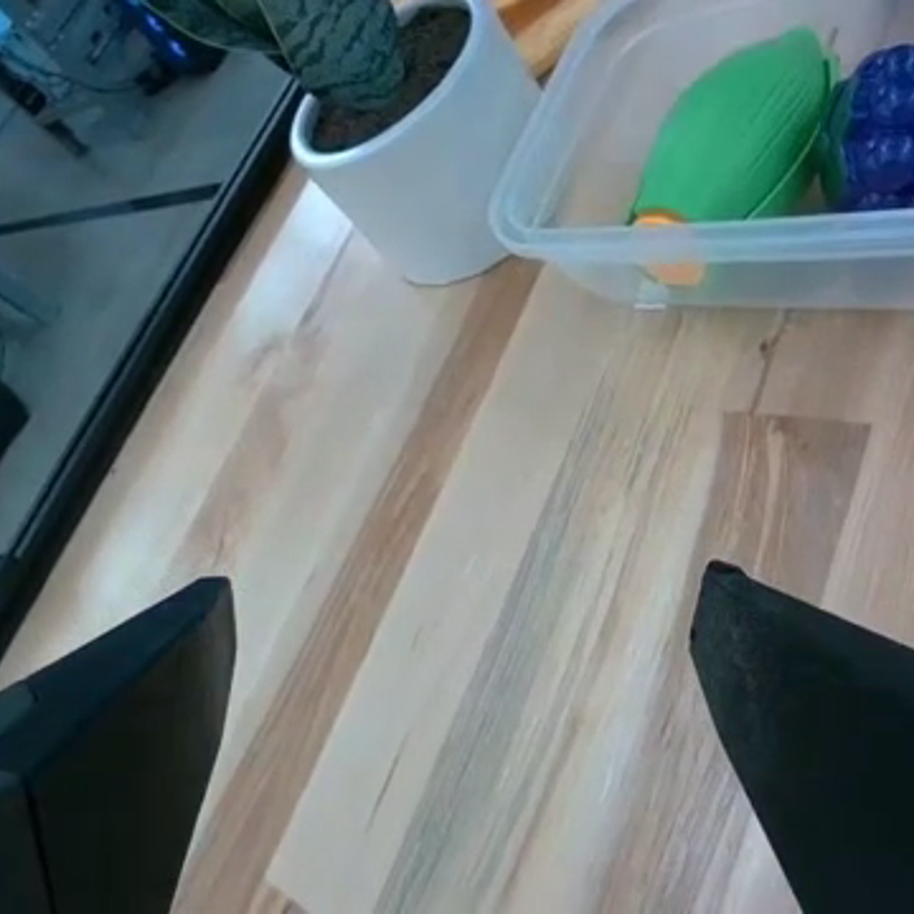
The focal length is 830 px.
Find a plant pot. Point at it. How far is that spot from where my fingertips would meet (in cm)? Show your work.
Where the fingertips would meet: at (457, 610), depth ≈ 11.0 cm
Plant pot: at (410, 181), depth ≈ 30.6 cm
Ahead = object depth - fingertip depth = 30.6 - 11.0 = 19.6 cm
Right of the fingertips ≈ 0.1 cm
Down from the fingertips ≈ -12.5 cm
Total distance = √(ahead² + right² + down²) = √(19.6² + 0.1² + (-12.5)²) = 23.2 cm
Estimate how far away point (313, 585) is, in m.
0.317
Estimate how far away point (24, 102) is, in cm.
355.6
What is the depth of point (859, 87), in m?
0.224
